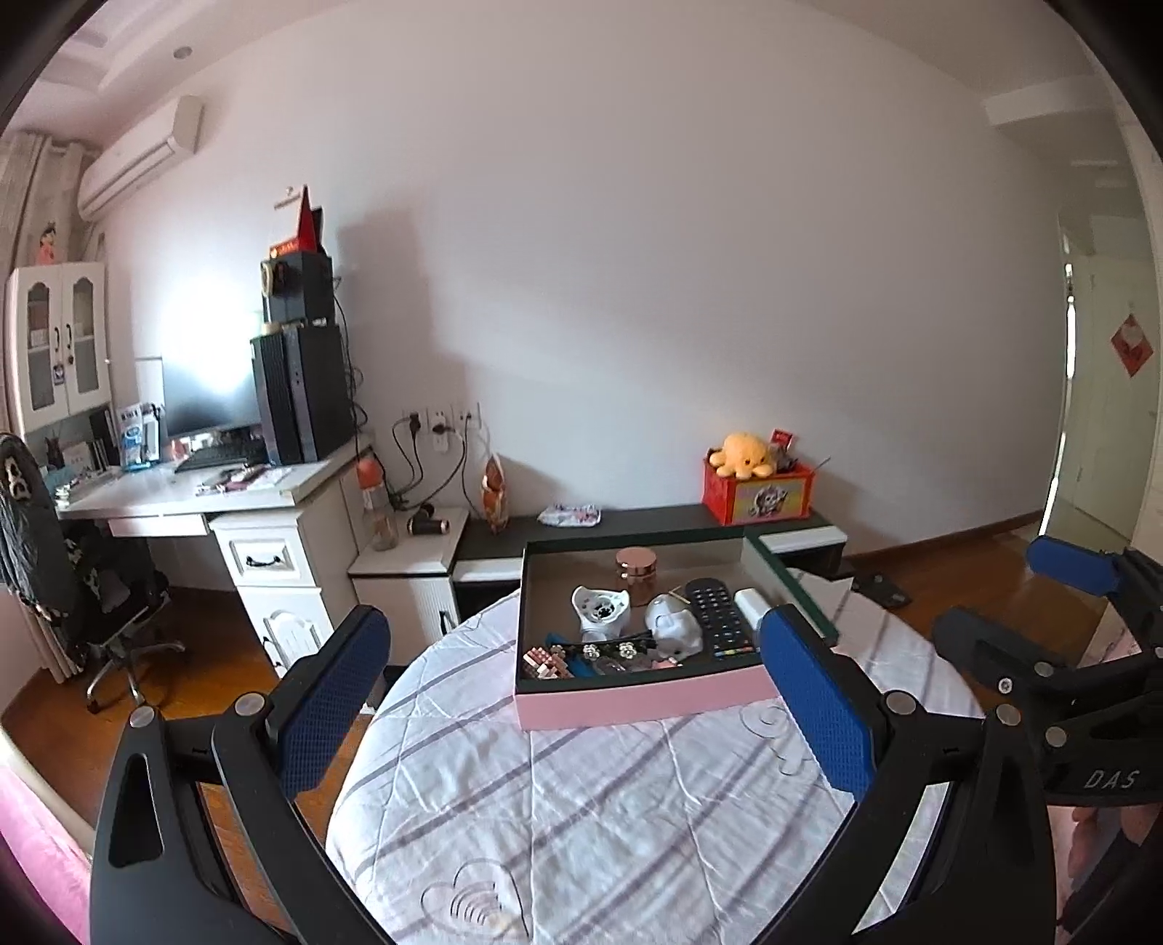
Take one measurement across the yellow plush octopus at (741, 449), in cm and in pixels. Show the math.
Physical size: about 14.4 cm
Edges: (741, 432), (741, 480)
Size in the image = 480 - 432 = 48 px
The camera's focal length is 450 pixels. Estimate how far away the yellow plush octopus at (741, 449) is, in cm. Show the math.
Distance from the camera = focal length * physical size / size in the image = 450 * 14.4 / 48 = 135.0 cm
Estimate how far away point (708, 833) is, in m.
0.22
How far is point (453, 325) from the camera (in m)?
1.29
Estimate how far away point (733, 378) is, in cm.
138.8
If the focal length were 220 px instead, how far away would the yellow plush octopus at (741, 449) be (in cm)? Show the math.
Distance from the camera = focal length * physical size / size in the image = 220 * 14.4 / 48 = 66.0 cm
